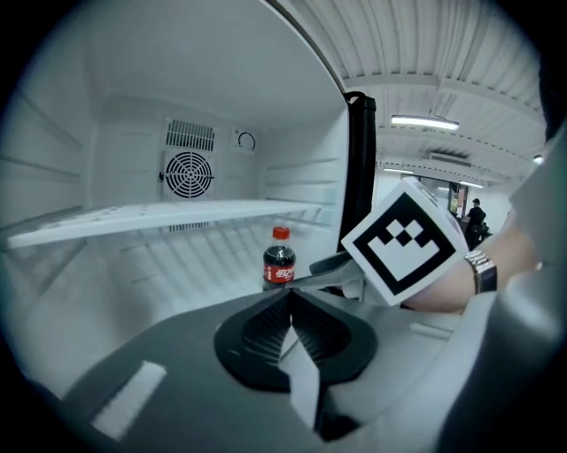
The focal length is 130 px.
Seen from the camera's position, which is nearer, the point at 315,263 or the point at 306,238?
the point at 315,263

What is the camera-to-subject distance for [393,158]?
3.751 metres

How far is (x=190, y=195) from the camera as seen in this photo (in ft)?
0.649

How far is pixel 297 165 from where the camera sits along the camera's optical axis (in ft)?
0.862

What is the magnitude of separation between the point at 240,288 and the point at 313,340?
0.297 m

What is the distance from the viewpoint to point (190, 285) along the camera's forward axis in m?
0.229

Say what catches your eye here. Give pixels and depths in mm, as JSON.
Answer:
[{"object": "bottle", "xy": [279, 264], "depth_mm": 222}]

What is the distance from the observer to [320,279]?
0.147m

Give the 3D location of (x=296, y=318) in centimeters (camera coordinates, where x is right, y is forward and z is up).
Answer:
(0.8, 9.6, -7.7)

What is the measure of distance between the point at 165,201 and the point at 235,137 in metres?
0.189

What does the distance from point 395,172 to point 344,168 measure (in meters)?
6.228

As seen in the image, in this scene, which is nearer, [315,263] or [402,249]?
[402,249]

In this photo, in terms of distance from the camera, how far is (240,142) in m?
0.260

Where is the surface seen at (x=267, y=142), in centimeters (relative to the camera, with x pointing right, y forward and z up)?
(-4.8, 29.4, 20.1)

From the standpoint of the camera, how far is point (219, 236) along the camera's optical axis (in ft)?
0.884

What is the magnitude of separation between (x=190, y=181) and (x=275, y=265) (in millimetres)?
206

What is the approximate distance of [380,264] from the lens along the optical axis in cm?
8.7

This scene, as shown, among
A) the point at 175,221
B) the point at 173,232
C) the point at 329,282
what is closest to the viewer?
the point at 175,221
